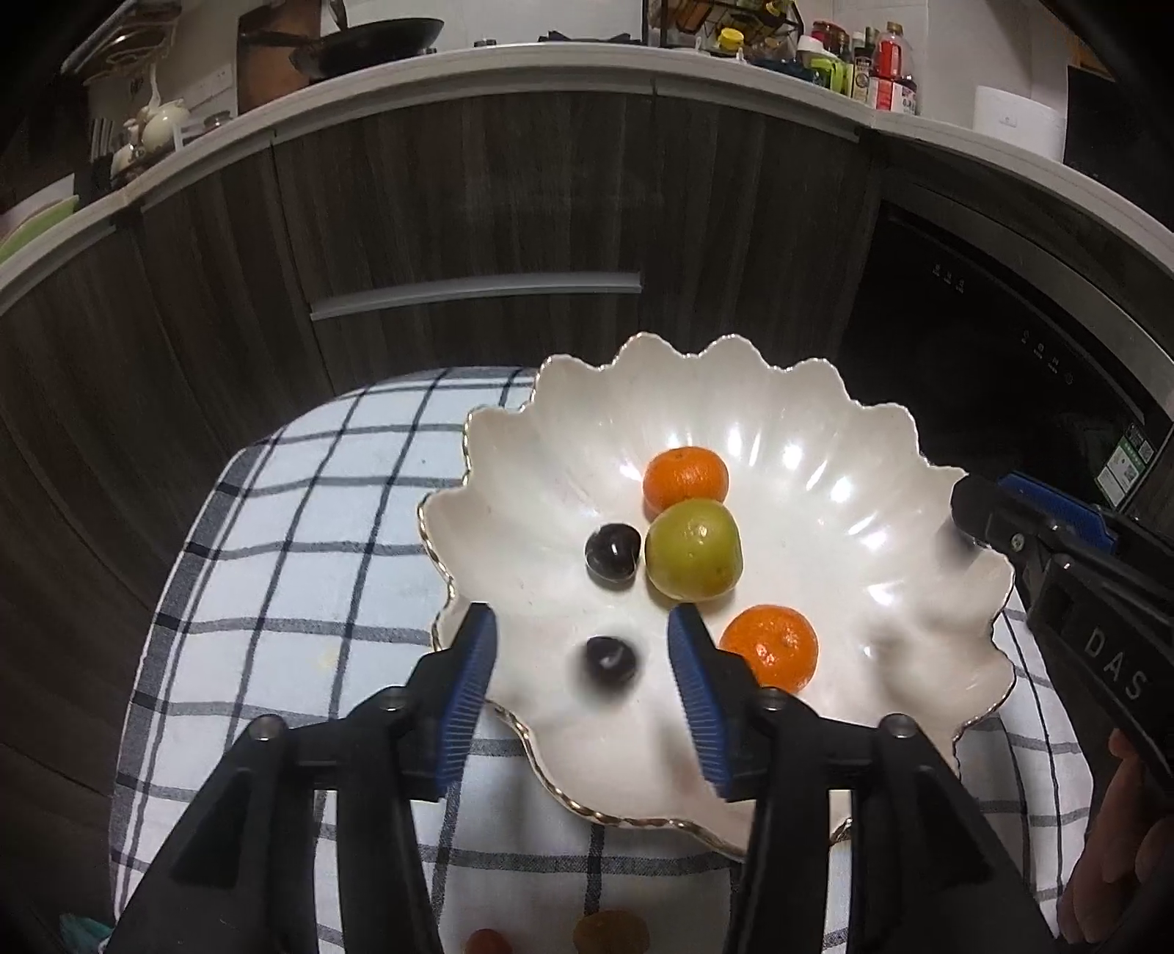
Operator: If the camera pans right, will the checked cloth at 303,594 drift toward the middle of the frame?
Robot: no
Operator: Viewed in portrait after an anticlockwise quarter-turn, does the white scalloped bowl at 837,505 lie toward the top or bottom?
Robot: top
